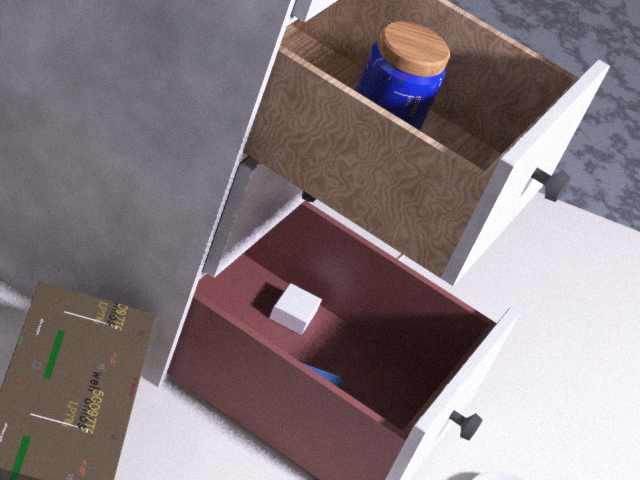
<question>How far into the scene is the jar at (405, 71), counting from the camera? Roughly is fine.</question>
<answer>roughly 1.2 m</answer>
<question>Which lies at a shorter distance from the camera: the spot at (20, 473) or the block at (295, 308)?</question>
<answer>the spot at (20, 473)</answer>
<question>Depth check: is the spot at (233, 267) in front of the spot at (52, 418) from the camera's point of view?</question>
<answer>no</answer>
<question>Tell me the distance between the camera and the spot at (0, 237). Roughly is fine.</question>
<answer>roughly 1.4 m</answer>
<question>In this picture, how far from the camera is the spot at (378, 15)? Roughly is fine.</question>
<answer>roughly 1.3 m</answer>
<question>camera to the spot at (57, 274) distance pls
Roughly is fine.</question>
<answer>roughly 1.3 m</answer>
